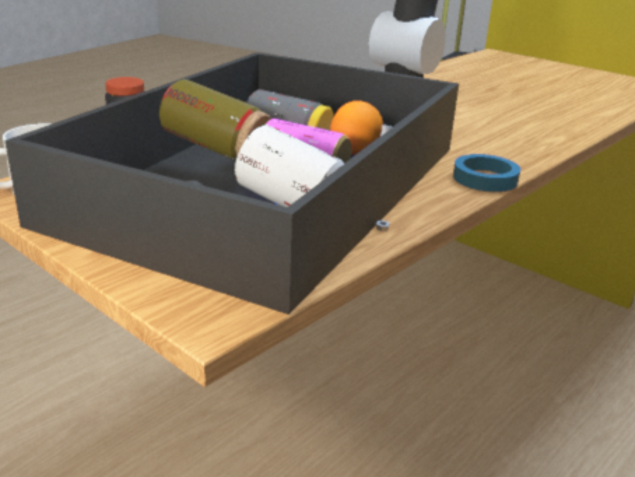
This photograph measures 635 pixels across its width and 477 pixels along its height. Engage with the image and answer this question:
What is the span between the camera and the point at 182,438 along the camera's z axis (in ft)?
4.692

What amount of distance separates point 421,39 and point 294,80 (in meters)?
0.245

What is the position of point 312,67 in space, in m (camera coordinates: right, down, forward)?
(-0.010, -0.315, 1.248)

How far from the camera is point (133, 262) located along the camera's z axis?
0.802m

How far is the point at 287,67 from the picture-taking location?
1.271 m

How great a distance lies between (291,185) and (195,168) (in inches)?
12.02

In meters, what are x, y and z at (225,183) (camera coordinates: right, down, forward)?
(-0.140, -0.083, 1.023)

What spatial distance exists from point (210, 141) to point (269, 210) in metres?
0.338

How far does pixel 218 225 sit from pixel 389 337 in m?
1.142

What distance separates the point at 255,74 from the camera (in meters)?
1.293

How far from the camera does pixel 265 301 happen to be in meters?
0.732

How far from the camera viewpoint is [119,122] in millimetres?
980

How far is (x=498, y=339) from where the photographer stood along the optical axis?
1805 mm

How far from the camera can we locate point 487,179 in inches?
40.86

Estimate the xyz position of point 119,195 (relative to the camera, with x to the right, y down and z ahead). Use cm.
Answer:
(-22.7, -5.0, 76.7)

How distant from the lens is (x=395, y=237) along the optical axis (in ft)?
2.947
